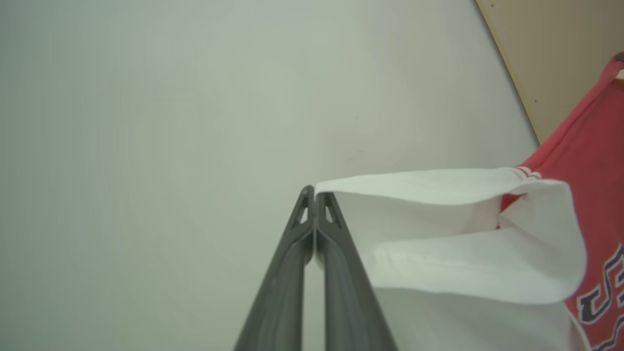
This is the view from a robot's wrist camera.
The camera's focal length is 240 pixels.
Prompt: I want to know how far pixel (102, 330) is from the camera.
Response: It's roughly 36.8 centimetres from the lens.

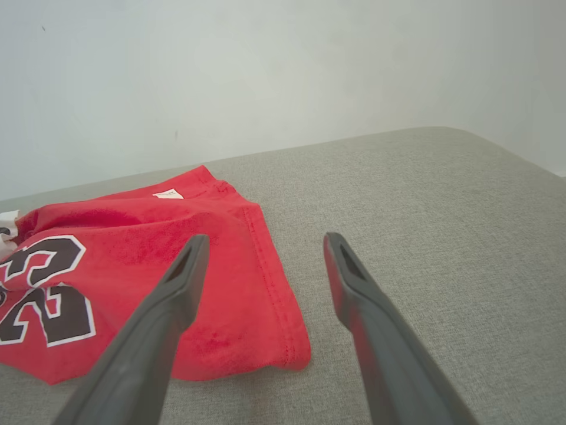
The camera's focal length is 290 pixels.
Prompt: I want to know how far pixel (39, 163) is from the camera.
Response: It's roughly 62.3 centimetres from the lens.

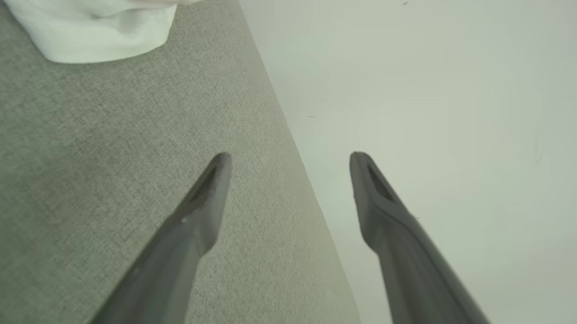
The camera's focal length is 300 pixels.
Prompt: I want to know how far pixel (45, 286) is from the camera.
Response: It's roughly 10.5 centimetres from the lens.

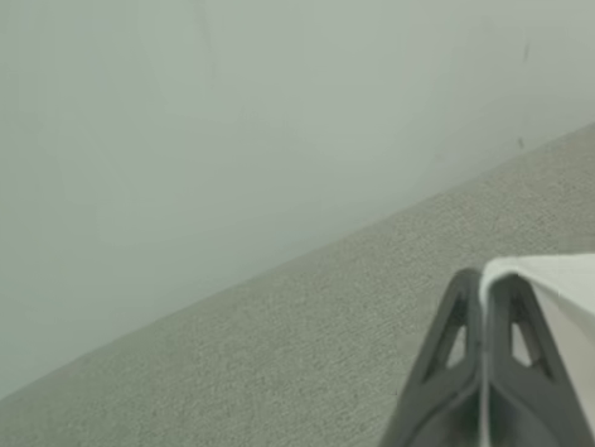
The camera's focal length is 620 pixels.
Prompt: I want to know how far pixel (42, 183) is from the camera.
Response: It's roughly 56.4 centimetres from the lens.

